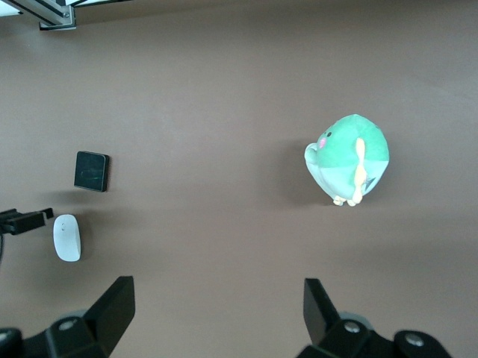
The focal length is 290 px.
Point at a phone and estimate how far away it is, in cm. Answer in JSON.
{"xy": [92, 171], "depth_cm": 65.6}
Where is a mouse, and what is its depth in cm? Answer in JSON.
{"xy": [66, 237], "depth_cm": 66.9}
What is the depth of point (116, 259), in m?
0.68
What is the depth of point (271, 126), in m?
0.60
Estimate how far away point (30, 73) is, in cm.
67.4
